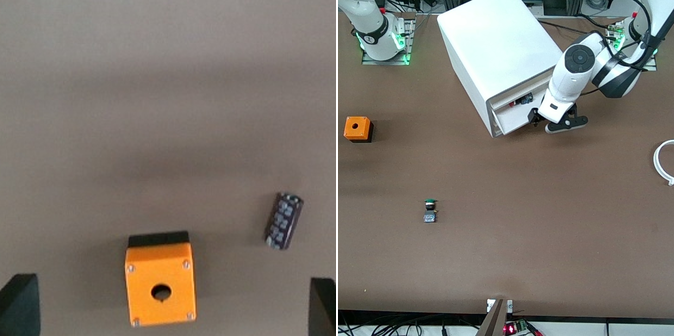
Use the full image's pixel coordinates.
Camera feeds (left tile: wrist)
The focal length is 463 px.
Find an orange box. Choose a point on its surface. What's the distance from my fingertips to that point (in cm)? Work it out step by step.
Where the fingertips would meet: at (178, 288), depth: about 16.4 cm
Orange box: at (159, 280), depth: about 49.4 cm
Forward = object depth - fingertip depth = 49.4 - 16.4 = 33.0 cm
Right of the fingertips: about -4.3 cm
Down from the fingertips: about 11.1 cm
Total distance = sqrt(forward^2 + right^2 + down^2) = sqrt(33.0^2 + (-4.3)^2 + 11.1^2) = 35.1 cm
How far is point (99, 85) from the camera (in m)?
0.498
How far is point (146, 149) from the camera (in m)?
0.521
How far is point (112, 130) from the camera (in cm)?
51.1
